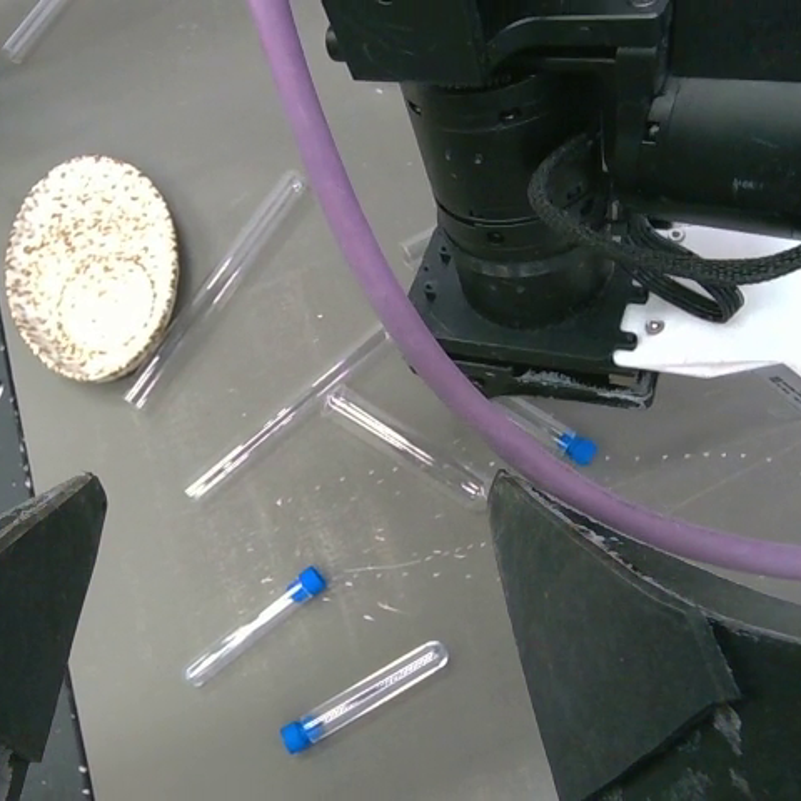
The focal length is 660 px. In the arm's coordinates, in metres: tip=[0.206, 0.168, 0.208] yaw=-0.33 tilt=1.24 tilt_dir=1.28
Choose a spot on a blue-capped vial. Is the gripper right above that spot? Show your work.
Blue-capped vial: at (309, 583)
Spot straight below the gripper: (351, 583)
Gap right in the image ≈ -0.021 m
Gap up in the image ≈ -0.001 m
Image right, in the arm's axes = (cos(yaw), sin(yaw)) = (cos(-0.33), sin(-0.33)) = (0.946, -0.324)
Image up, in the arm's axes = (-sin(yaw), cos(yaw)) = (0.324, 0.946)
Move = gap right × image right + gap up × image up = -0.021 × (0.946, -0.324) + (-0.001) × (0.324, 0.946) = (-0.020, 0.006) m
Goal = tip + move = (0.206, 0.168) + (-0.020, 0.006) = (0.186, 0.174) m
Distance to move = √((-0.020)² + 0.006²) = 0.021 m
Lined up (within 0.02 m)? 0.021 ≥ 0.02, so no
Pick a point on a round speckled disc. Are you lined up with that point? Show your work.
Round speckled disc: at (90, 262)
Spot straight below the gripper: (351, 583)
Gap right in the image ≈ -0.162 m
Gap up in the image ≈ 0.200 m
Image right, in the arm's axes = (cos(yaw), sin(yaw)) = (cos(-0.33), sin(-0.33)) = (0.946, -0.324)
Image up, in the arm's axes = (-sin(yaw), cos(yaw)) = (0.324, 0.946)
Move = gap right × image right + gap up × image up = -0.162 × (0.946, -0.324) + 0.200 × (0.324, 0.946) = (-0.088, 0.242) m
Goal = tip + move = (0.206, 0.168) + (-0.088, 0.242) = (0.118, 0.410) m
Distance to move = √((-0.088)² + 0.242²) = 0.258 m
Lined up (within 0.02 m)? 0.258 ≥ 0.02, so no
